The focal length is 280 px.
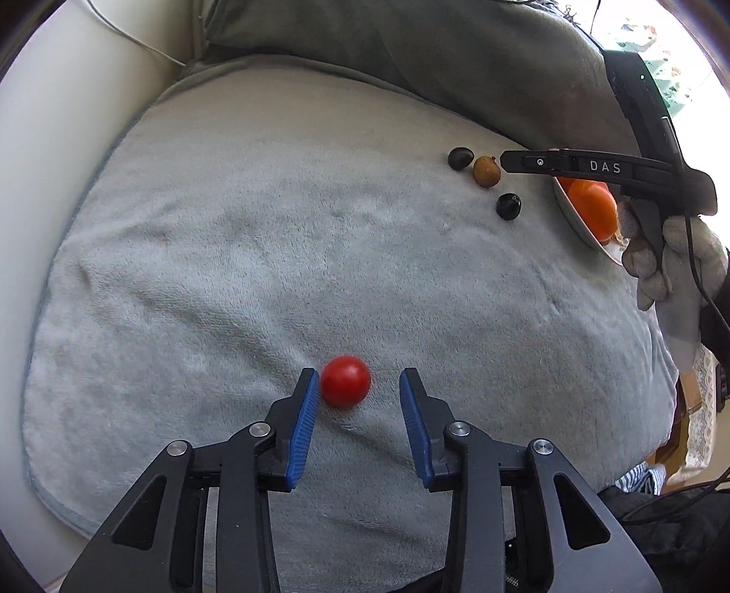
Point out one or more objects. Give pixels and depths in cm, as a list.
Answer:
- grey blanket (274,237): 16.0 cm
- red cherry tomato (346,382): 12.2 cm
- plate (577,223): 23.6 cm

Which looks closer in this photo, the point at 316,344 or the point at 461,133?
the point at 316,344

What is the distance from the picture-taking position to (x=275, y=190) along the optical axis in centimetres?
17.3

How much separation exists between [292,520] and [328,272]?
0.447 ft

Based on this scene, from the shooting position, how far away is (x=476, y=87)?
24.2 centimetres

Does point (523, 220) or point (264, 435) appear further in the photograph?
point (523, 220)

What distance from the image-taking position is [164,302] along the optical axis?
0.126 meters

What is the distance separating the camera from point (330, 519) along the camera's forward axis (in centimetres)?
10.8

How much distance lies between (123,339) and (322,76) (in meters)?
0.312

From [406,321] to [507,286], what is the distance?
0.094 meters

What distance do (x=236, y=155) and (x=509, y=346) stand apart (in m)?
0.239

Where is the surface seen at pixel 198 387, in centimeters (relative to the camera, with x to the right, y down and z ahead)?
(-8.2, 4.4, 11.7)

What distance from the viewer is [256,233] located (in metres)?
0.158

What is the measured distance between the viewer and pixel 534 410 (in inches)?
6.29

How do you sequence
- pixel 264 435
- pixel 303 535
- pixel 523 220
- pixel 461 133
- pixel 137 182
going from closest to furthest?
pixel 264 435 → pixel 303 535 → pixel 137 182 → pixel 523 220 → pixel 461 133

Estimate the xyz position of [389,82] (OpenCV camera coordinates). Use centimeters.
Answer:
(3.1, -25.3, 26.4)

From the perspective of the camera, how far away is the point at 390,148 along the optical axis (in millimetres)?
218

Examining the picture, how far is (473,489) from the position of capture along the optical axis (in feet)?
0.167
